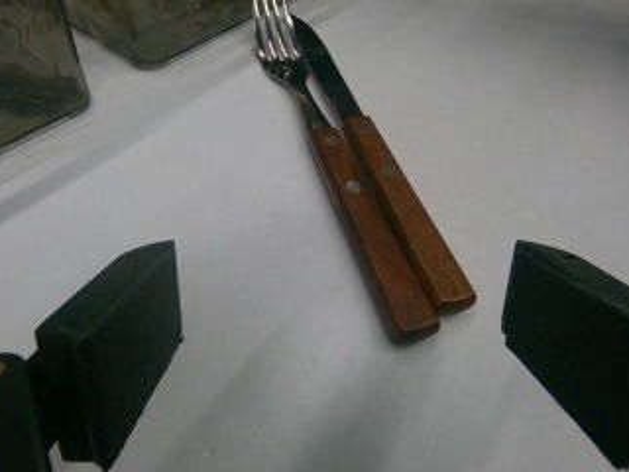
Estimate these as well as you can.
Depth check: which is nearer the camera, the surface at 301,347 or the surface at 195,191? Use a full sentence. In this photo, of the surface at 301,347 and the surface at 195,191, the one closer to the camera is the surface at 301,347.
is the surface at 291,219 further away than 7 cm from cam yes
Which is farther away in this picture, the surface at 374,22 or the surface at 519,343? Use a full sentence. Of the surface at 374,22 and the surface at 519,343, the one with the larger depth is the surface at 374,22.
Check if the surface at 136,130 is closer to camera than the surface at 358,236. no
